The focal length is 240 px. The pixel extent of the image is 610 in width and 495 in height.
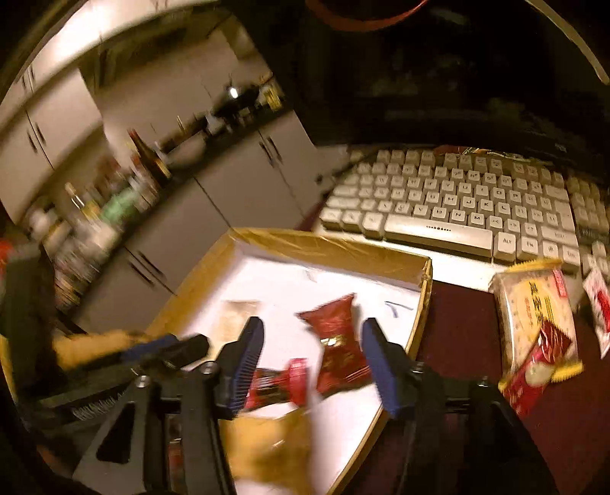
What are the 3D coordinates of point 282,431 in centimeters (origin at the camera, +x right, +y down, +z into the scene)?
(-1.8, 10.7, 11.9)

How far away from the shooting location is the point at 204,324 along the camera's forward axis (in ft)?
0.785

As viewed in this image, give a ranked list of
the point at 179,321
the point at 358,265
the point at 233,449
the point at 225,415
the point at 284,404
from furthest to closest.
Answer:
the point at 179,321 > the point at 358,265 > the point at 284,404 > the point at 233,449 > the point at 225,415

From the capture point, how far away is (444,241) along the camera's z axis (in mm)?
178

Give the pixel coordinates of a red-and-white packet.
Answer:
[541, 358]

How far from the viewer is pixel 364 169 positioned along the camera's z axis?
260 millimetres

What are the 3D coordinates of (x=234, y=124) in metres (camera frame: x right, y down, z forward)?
(-0.398, -0.713, 1.021)

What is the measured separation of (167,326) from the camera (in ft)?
0.717

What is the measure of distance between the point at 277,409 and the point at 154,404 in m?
0.117

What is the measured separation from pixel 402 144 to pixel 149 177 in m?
0.887

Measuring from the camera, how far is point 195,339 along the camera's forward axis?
137 millimetres

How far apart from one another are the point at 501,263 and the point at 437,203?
8.4cm

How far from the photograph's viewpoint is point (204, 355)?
0.141m

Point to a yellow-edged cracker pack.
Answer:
[534, 305]

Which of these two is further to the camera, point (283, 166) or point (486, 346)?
point (283, 166)

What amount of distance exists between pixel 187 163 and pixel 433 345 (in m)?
0.994

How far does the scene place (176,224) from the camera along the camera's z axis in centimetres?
78.8

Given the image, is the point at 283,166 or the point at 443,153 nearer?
the point at 443,153

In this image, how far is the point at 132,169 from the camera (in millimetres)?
894
